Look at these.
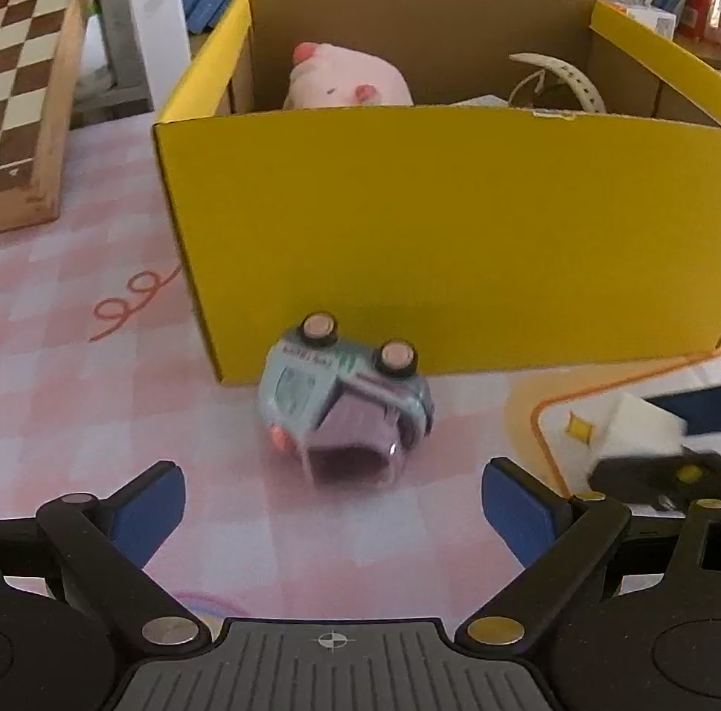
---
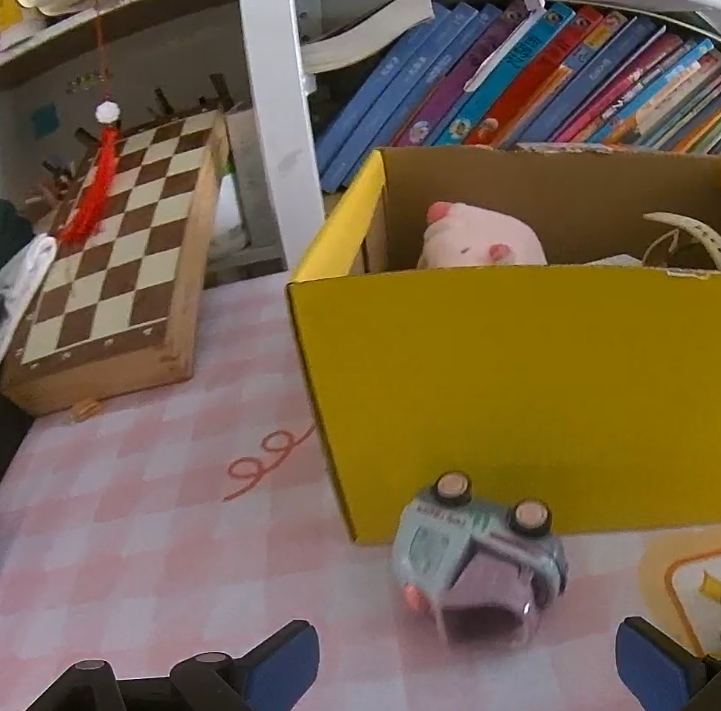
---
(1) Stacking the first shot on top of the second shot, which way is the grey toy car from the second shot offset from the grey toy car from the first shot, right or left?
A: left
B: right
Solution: B: right
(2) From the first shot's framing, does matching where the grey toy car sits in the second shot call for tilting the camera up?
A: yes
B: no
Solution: A: yes
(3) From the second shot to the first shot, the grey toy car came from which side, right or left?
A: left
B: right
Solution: B: right
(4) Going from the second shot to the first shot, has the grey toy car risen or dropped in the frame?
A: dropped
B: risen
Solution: B: risen
